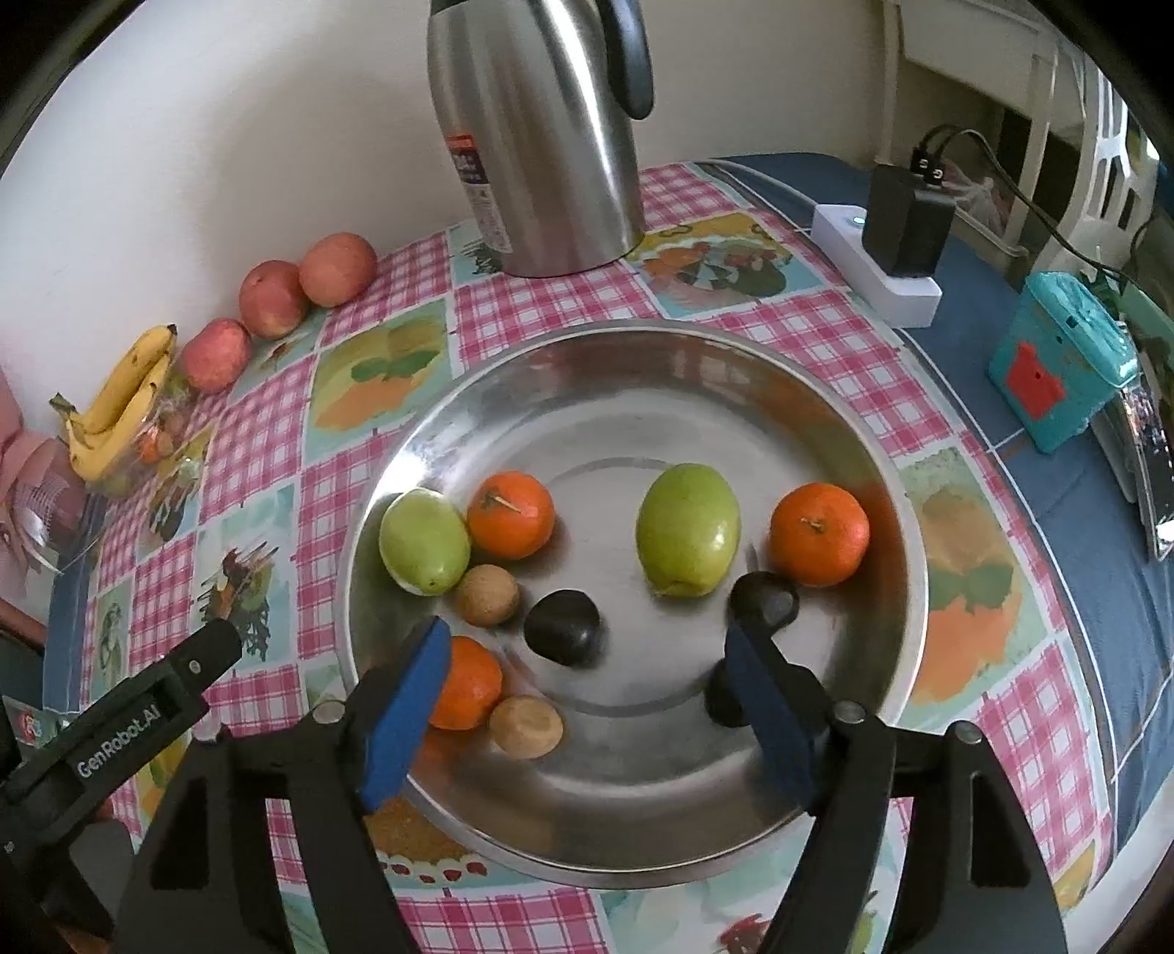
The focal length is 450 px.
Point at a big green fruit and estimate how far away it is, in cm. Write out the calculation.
Pixel: (690, 521)
Opposite edges: (688, 464), (688, 596)
Apparent size = 596 − 464 = 132 px
True size ≈ 4.8 cm
Depth = focal length × true size ÷ apparent size = 450 × 4.8 ÷ 132 = 16.4 cm
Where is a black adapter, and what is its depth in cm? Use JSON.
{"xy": [910, 213], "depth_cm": 15.8}
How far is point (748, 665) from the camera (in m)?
0.090
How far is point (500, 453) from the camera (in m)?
0.219
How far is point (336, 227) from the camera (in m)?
0.326
